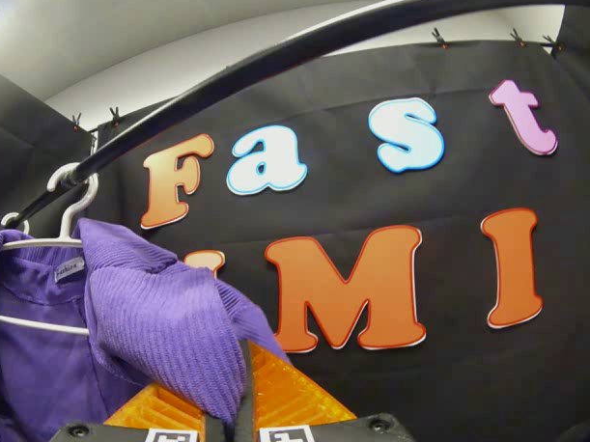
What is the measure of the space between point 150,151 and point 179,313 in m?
1.124

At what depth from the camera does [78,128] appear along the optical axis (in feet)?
3.574

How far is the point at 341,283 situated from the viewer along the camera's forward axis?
74.2cm

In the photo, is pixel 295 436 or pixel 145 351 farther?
pixel 145 351

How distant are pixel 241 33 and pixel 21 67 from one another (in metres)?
2.136

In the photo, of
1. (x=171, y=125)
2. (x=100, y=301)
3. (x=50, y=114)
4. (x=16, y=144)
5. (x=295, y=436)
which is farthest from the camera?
(x=50, y=114)

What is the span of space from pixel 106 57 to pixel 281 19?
1.555 metres

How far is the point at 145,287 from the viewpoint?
5.42 inches

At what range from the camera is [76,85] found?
2051 millimetres

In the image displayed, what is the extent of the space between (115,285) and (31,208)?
1.260ft

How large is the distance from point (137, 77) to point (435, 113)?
78.99 inches

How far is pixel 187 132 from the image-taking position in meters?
1.040

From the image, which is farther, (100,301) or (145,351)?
(100,301)

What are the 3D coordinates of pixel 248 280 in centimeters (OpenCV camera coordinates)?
(-11.9, 18.0, 80.2)

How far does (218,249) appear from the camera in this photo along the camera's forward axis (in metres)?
0.854

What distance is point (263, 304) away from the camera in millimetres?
770

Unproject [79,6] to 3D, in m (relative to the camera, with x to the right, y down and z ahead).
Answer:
(-1.487, -1.881, 1.351)

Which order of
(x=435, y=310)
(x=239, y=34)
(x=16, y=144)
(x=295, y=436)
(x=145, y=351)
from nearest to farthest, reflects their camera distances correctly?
(x=295, y=436) < (x=145, y=351) < (x=435, y=310) < (x=16, y=144) < (x=239, y=34)

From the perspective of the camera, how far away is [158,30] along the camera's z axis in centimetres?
184.3

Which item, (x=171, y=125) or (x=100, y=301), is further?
(x=171, y=125)

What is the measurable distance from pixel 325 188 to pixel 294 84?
0.471m

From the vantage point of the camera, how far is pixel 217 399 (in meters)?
0.088

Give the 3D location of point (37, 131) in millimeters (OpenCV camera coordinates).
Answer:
(-979, -400, 842)
